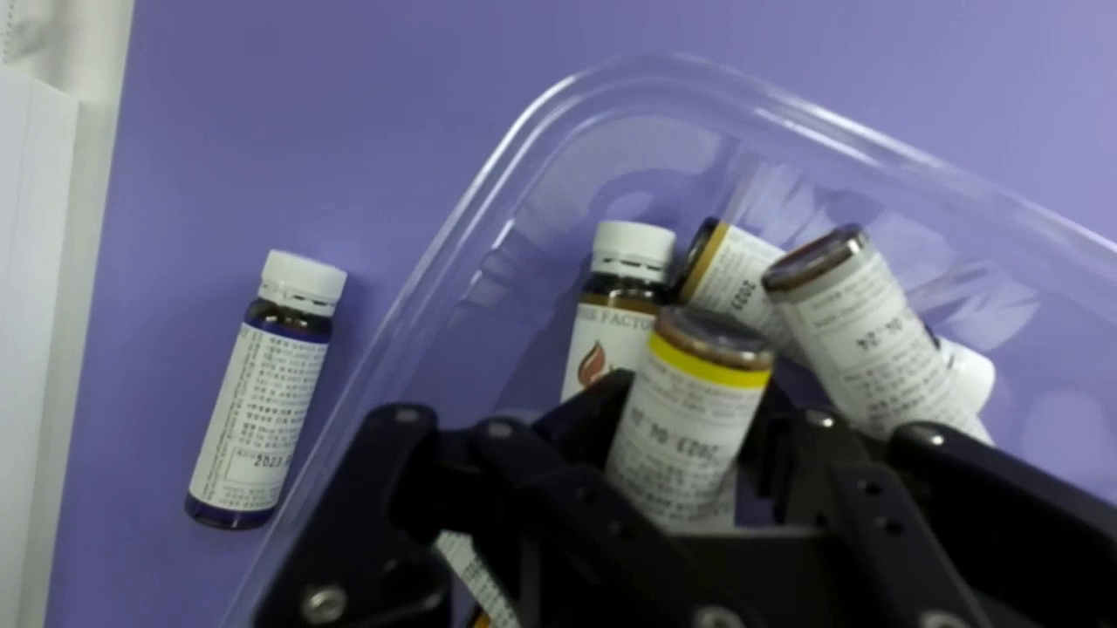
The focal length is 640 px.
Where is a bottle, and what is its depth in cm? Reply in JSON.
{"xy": [281, 345], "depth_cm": 17.6}
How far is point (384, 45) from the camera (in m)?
0.200
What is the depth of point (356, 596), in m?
0.081
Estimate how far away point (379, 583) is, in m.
0.083
